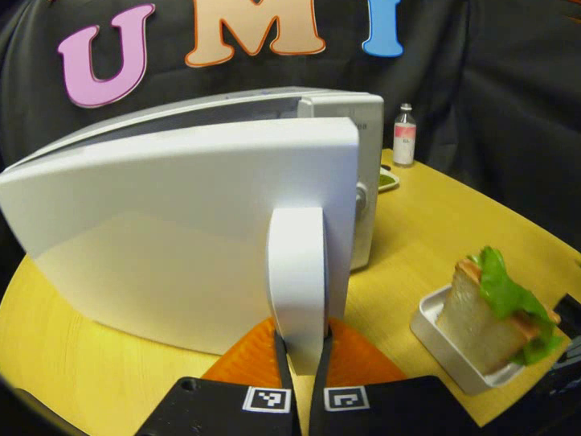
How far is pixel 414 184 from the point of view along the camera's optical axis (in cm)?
52.1

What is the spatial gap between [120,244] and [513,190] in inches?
45.58

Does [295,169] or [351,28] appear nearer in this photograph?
[295,169]

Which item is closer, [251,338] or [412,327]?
[251,338]

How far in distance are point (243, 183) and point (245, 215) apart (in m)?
0.017

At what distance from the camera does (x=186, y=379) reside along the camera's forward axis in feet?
0.220

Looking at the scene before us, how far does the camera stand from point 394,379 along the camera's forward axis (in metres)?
0.072

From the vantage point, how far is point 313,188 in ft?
0.337

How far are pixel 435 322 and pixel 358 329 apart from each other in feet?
0.278

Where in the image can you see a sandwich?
(489, 310)

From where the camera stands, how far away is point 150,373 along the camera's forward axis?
196 millimetres

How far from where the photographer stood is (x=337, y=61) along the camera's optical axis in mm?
535

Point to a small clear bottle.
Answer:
(404, 135)

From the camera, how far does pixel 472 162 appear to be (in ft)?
2.408

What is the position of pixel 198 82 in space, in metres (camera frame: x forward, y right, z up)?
(0.488, -0.217, 0.350)

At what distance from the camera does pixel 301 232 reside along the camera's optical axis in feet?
0.321

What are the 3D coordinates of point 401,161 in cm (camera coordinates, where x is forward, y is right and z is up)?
(60.0, 28.4, 16.4)

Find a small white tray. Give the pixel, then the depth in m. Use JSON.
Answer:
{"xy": [433, 330], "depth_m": 0.190}

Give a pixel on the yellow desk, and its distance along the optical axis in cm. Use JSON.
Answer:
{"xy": [433, 234], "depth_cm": 37.0}

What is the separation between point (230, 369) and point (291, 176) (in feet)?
0.299

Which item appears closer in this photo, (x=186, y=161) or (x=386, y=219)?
(x=186, y=161)
